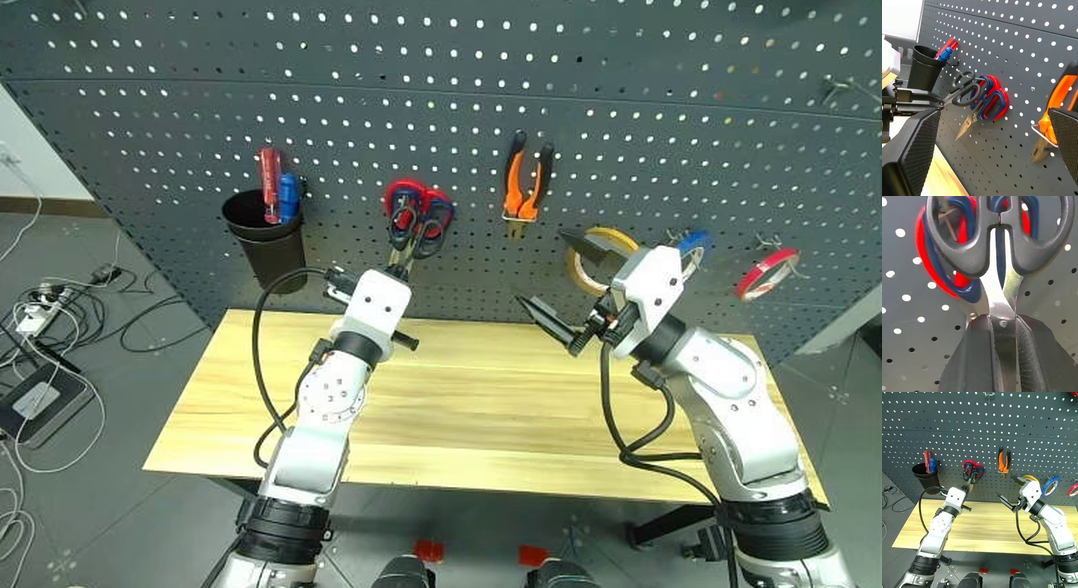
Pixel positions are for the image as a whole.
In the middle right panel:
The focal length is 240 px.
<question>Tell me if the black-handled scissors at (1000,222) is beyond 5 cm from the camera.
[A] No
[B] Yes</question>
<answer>[B] Yes</answer>
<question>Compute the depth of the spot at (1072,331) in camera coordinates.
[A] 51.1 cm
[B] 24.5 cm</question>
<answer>[B] 24.5 cm</answer>
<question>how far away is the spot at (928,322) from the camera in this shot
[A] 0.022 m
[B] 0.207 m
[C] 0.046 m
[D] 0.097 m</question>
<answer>[B] 0.207 m</answer>
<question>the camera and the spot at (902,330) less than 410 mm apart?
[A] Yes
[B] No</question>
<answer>[A] Yes</answer>
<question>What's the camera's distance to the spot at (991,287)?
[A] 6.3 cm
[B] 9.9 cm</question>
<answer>[B] 9.9 cm</answer>
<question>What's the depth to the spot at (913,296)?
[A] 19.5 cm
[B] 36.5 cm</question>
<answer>[A] 19.5 cm</answer>
